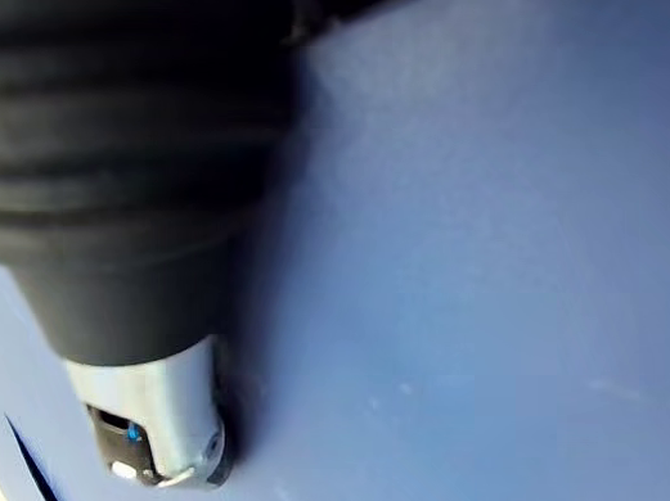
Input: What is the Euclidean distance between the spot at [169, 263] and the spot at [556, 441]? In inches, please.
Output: 3.5in
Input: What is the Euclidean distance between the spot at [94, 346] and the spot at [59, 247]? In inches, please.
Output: 1.1in
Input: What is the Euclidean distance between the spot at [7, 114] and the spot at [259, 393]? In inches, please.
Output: 3.4in
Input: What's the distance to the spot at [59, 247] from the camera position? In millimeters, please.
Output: 63mm
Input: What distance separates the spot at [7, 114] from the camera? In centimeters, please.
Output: 5.7cm
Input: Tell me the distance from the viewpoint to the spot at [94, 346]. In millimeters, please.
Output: 79mm
